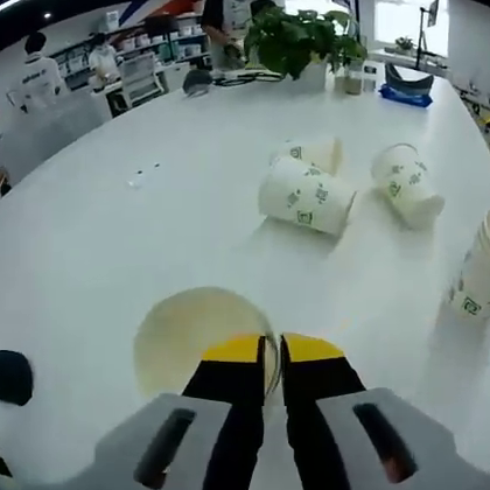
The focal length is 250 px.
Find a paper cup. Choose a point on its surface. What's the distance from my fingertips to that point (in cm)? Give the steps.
Where the fingertips would meet: at (264, 314), depth ~ 12.4 cm
Paper cup: at (301, 195), depth ~ 23.0 cm
Forward = object depth - fingertip depth = 23.0 - 12.4 = 10.6 cm
Right of the fingertips ~ 3.3 cm
Down from the fingertips ~ -7.3 cm
Distance = sqrt(forward**2 + right**2 + down**2) = sqrt(10.6**2 + 3.3**2 + (-7.3)**2) = 13.3 cm
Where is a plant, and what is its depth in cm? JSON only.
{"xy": [288, 41], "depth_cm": 55.4}
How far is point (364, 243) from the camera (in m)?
0.248
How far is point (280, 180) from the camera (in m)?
0.235
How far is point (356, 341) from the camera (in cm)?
17.3
